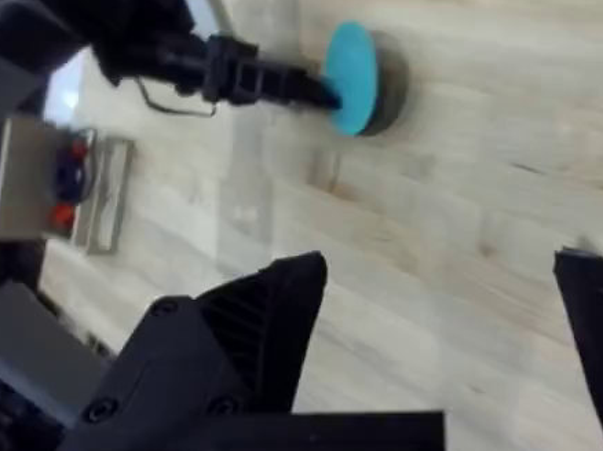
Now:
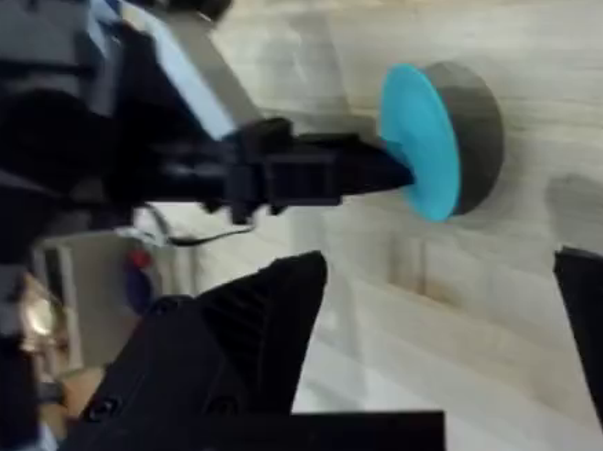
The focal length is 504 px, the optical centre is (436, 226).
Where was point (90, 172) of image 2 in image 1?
[104, 36]
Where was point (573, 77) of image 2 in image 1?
[458, 53]
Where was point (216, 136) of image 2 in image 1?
[204, 37]
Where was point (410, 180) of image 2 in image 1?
[338, 106]
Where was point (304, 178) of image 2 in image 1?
[265, 80]
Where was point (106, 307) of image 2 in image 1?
[31, 189]
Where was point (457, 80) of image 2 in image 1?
[385, 44]
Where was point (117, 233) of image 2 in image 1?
[57, 125]
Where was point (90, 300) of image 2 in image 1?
[18, 178]
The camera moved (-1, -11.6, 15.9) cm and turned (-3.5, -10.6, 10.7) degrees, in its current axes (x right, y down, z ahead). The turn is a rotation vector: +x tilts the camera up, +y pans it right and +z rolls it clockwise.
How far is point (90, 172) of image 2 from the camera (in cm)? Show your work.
Match in image 1: (104, 36)
Lens distortion: small
With the camera's turn undone = (104, 36) rotated by (3.5, 10.6, -10.7) degrees = (190, 74)
Parallax in x = 190 - 90 = 100 px
Pixels from centre = 190 - 436 = -246 px
Depth = (focal length * move right - pixels from centre * move ahead) / parallax = (504 * (-1) - (-246) * 15.9) / 100 = (-504 - (-3911.4)) / 100 = 3407.4 / 100 = 34.1 cm
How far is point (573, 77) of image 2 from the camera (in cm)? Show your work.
Match in image 1: (458, 53)
Lens distortion: small
With the camera's turn undone = (458, 53) rotated by (3.5, 10.6, -10.7) degrees = (517, 4)
Parallax in y = 4 - 77 = -73 px
Pixels from centre = 4 - 226 = -222 px
Depth = (focal length * move down - pixels from centre * move ahead) / parallax = (504 * (-11.6) - (-222) * 15.9) / (-73) = (-5846.4 - (-3529.8)) / (-73) = -2316.6 / (-73) = 31.7 cm
